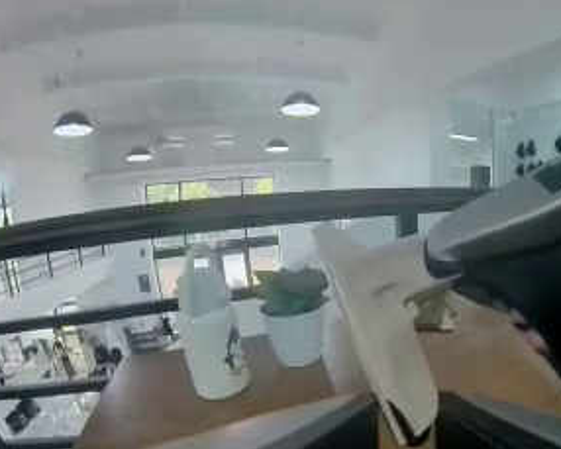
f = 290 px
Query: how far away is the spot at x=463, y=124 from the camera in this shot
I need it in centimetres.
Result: Close to 345.5 centimetres.
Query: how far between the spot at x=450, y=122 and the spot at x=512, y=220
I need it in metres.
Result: 4.080 metres
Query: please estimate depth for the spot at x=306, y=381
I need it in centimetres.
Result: I'd say 41.7 centimetres.
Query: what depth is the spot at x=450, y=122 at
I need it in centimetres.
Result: It's about 334.8 centimetres away.
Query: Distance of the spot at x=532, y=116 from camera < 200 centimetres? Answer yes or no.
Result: no
